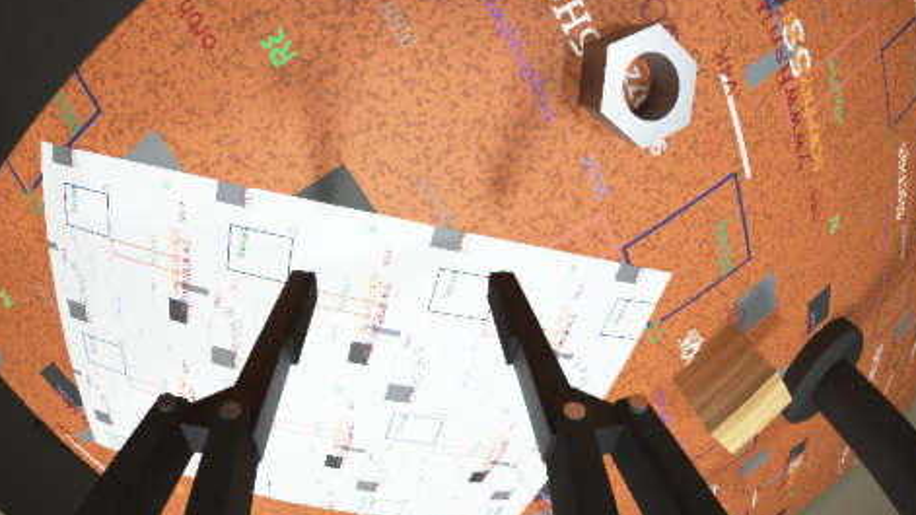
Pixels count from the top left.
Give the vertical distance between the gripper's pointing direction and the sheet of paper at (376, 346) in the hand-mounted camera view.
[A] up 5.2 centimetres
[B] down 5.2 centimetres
[B]
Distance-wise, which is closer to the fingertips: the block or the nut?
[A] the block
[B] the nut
[B]
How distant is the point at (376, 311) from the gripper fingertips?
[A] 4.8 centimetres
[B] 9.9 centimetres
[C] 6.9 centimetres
[A]
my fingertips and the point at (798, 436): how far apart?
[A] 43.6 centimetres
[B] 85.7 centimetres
[A]
